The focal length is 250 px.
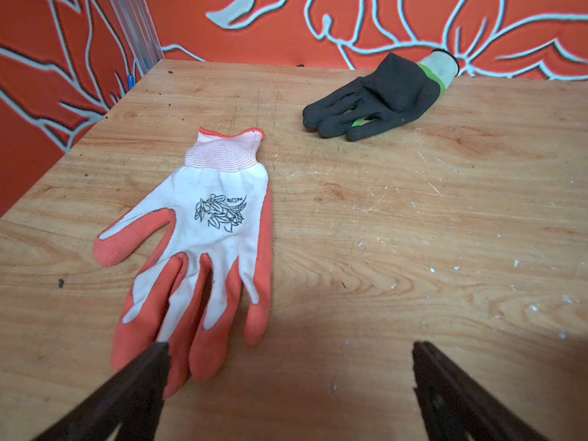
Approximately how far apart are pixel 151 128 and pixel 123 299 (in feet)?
0.66

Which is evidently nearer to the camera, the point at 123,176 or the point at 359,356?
the point at 359,356

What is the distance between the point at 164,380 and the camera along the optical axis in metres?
0.10

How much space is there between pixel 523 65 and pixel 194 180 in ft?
1.68

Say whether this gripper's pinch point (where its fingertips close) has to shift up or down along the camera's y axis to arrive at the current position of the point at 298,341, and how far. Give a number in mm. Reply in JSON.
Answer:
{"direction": "down", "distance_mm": 22}

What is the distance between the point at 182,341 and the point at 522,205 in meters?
0.28

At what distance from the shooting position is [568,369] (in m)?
0.15

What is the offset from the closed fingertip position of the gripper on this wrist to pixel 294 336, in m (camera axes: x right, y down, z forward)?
(0.003, 0.020, 0.060)

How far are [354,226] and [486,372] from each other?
0.377ft

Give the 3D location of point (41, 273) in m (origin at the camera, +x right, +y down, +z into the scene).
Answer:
(-0.185, 0.037, 0.177)

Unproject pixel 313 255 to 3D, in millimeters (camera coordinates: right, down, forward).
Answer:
(15, 24, 191)

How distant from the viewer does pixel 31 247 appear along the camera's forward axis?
191mm

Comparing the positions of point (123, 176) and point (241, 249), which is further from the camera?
point (123, 176)

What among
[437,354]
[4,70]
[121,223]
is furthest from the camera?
[4,70]

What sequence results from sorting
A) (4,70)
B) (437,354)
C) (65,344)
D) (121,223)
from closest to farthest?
1. (437,354)
2. (65,344)
3. (121,223)
4. (4,70)

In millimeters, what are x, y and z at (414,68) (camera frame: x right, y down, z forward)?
(156, -184, 319)

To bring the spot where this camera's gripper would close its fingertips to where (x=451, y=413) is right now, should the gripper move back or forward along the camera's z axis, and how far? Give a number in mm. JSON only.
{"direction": "back", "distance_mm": 20}

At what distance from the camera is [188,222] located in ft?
0.62

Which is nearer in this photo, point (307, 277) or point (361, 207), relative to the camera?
point (307, 277)

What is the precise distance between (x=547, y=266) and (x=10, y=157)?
0.48m

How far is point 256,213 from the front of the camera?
0.19 metres

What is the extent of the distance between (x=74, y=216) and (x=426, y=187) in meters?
0.32

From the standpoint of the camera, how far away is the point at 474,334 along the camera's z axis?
160 millimetres

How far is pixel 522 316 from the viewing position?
16.7 cm

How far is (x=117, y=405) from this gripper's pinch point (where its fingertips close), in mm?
54

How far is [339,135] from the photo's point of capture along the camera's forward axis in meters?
0.28

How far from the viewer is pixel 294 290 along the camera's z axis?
0.17 metres
